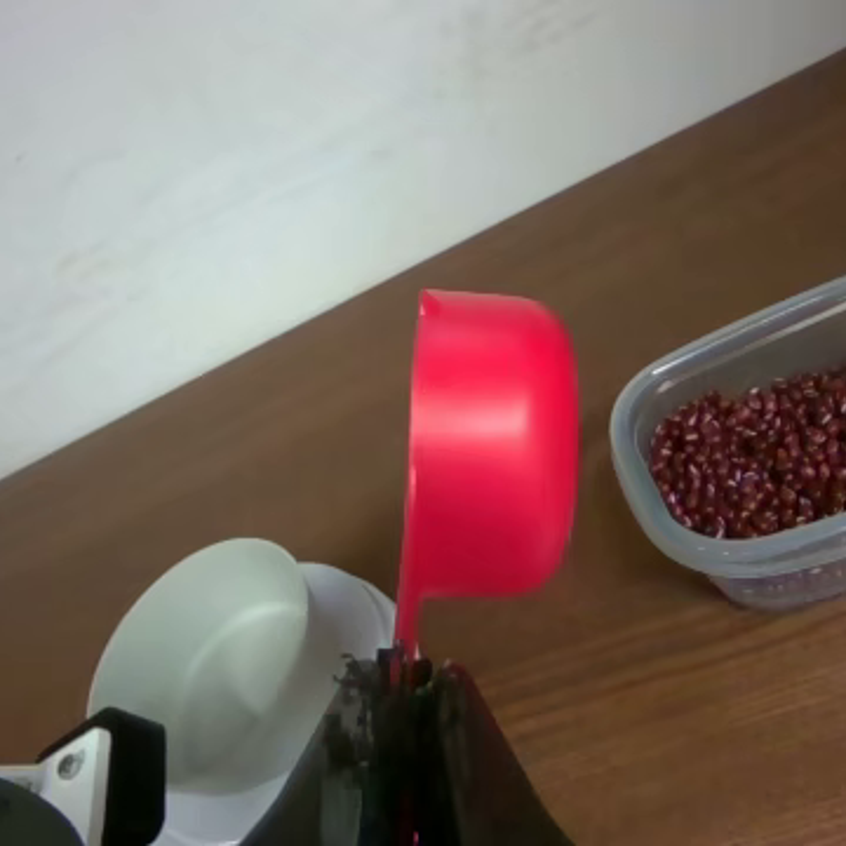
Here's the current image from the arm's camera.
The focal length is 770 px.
For the fingers to point straight at the scoop at (492,435), how much horizontal and vertical travel is needed?
Answer: 0.009 meters right and 0.032 meters up
how far do the fingers have to go forward to get to the scoop at (492,435)
Answer: roughly 0.010 meters
